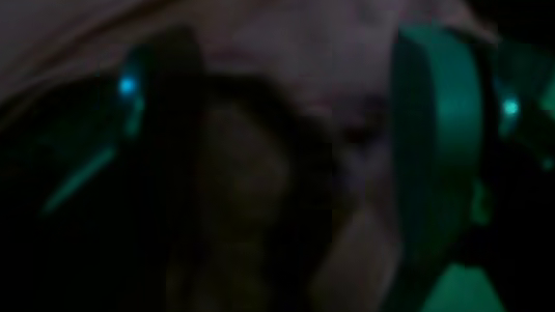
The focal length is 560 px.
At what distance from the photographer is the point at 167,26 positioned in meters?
0.184

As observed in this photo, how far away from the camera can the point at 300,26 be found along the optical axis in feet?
0.655

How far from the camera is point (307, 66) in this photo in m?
0.199

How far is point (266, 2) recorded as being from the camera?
196 millimetres

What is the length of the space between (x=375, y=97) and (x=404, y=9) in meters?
0.039

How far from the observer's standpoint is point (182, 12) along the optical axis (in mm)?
186

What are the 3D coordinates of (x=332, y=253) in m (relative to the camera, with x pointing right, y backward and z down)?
(0.020, -0.205, 0.034)

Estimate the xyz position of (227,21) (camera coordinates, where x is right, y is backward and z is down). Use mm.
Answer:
(-17, -193, -47)

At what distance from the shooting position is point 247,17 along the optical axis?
19.5 cm

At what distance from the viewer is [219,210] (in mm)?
194

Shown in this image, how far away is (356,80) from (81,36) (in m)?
0.093

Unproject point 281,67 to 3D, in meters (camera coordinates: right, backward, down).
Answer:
(0.002, -0.197, -0.031)

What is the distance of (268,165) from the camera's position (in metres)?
0.195

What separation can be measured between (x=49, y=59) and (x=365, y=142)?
10.7cm

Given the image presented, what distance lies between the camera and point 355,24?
8.05 inches
